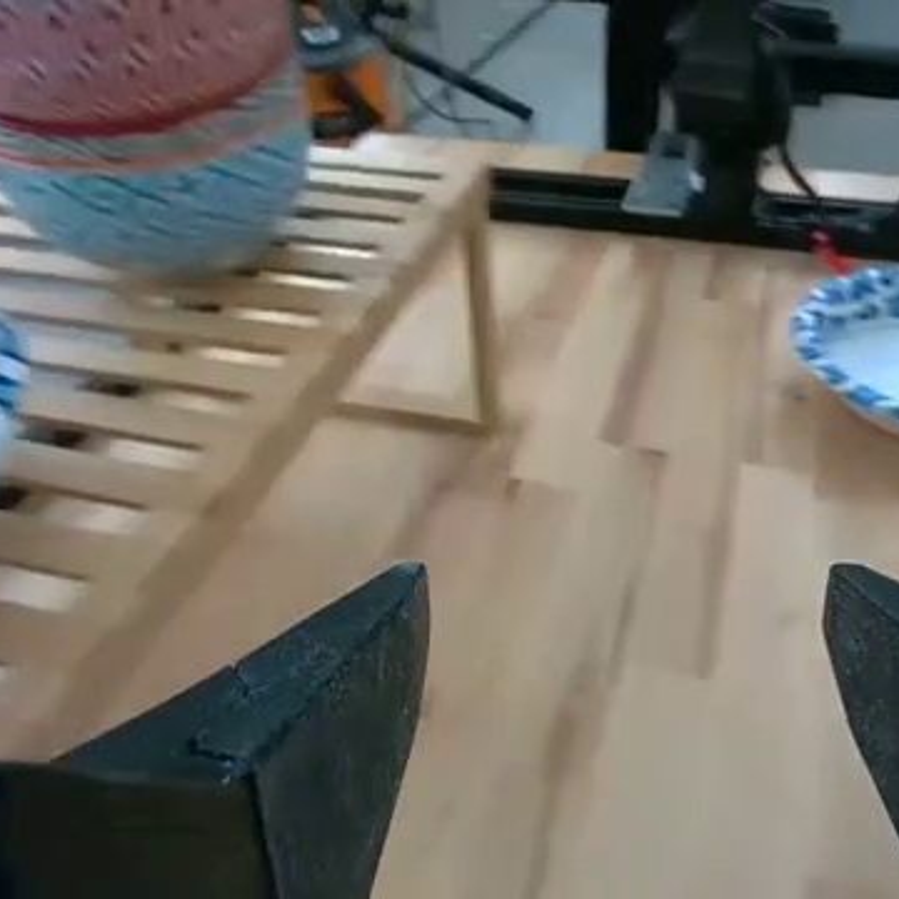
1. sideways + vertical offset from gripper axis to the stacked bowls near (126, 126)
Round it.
0.15 m to the left / 0.07 m up
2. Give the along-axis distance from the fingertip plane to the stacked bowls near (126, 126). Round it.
0.18 m
